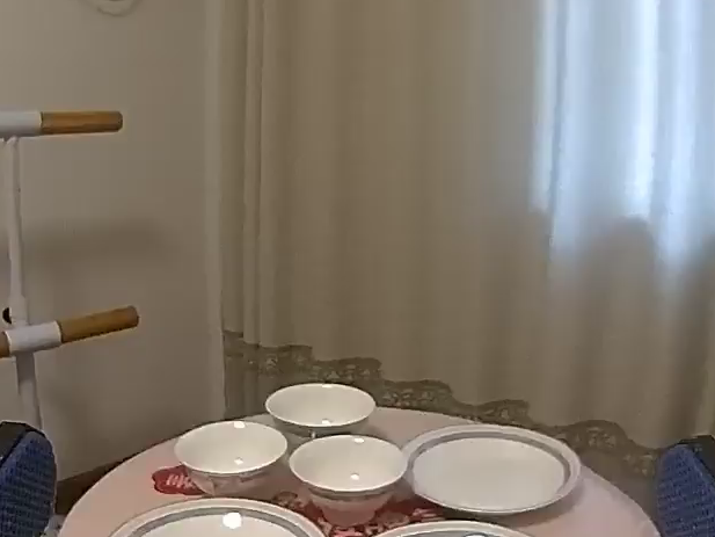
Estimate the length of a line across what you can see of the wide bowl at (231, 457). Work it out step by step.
True size ≈ 11.3 cm
Edges: (175, 458), (284, 458)
Size in pixels = 284 − 175 = 109 px
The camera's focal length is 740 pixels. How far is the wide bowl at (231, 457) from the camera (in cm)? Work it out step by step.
Depth = focal length × true size ÷ size in pixels = 740 × 11.3 ÷ 109 = 76.7 cm
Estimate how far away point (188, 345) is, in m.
2.472
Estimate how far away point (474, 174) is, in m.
1.693
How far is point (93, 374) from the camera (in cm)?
220.5
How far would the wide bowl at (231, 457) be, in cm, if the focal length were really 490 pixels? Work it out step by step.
Depth = focal length × true size ÷ size in pixels = 490 × 11.3 ÷ 109 = 50.8 cm
